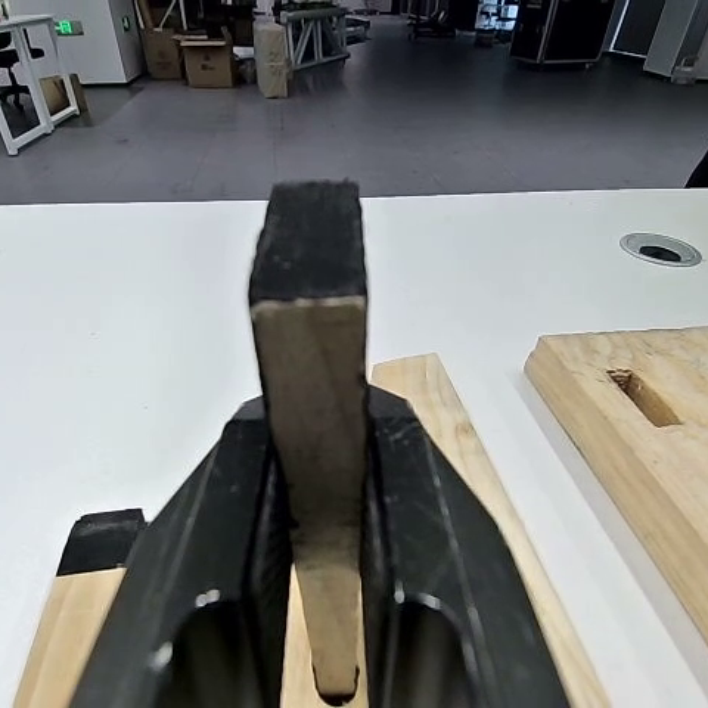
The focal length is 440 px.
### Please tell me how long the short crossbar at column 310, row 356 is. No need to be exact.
3 inches.

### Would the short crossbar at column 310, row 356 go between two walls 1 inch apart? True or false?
True.

